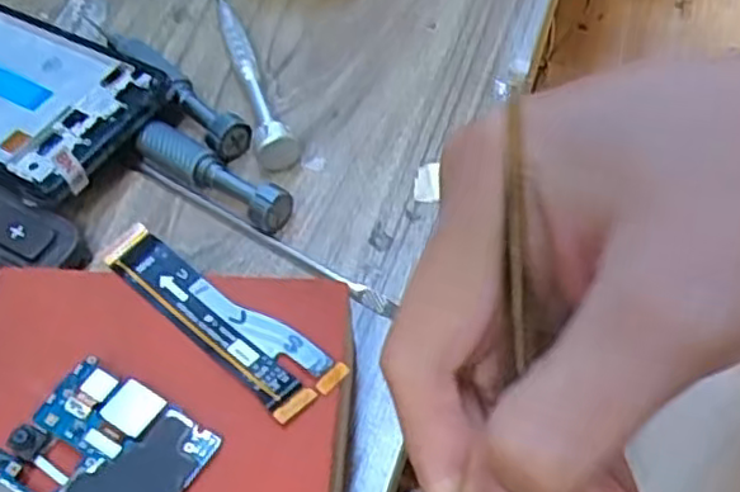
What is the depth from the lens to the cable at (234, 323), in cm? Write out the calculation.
Opposite edges: (130, 228), (317, 398)
Physical size across the line of sight ≈ 8.0 cm
Size in pixels = √((317 - 130)² + (398 - 228)²) = 253 px
Focal length ≈ 810 px
Depth = focal length × physical size / size in pixels = 810 × 8.0 / 253 = 25.6 cm
